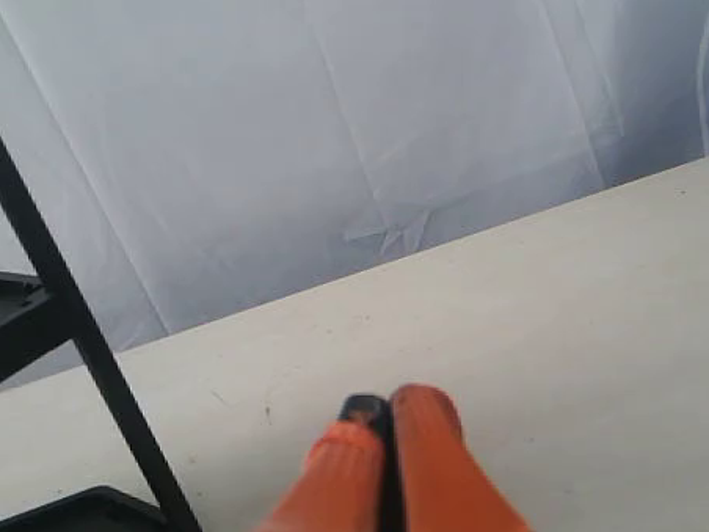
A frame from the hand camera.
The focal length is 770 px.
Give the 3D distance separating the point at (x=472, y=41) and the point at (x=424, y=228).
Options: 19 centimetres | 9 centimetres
19 centimetres
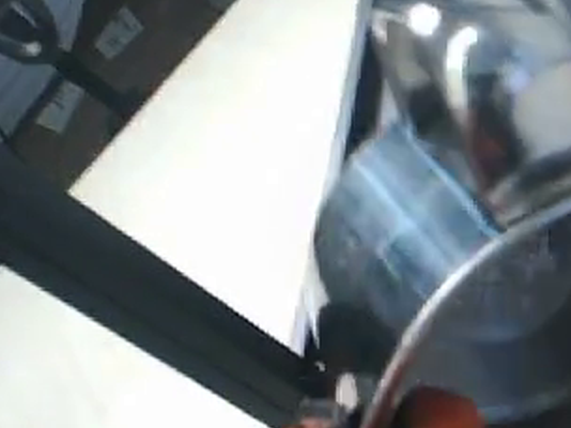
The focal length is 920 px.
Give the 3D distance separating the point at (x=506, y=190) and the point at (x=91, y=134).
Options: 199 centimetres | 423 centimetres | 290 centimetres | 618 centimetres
199 centimetres
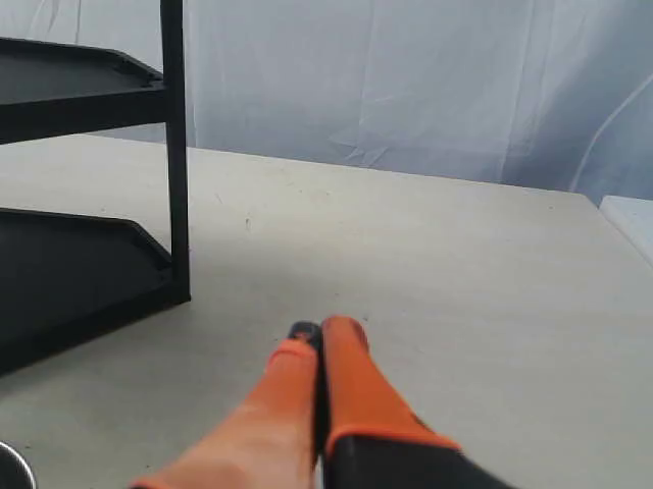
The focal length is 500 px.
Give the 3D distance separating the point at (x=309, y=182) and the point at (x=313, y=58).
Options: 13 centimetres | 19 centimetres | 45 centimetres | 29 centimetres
19 centimetres
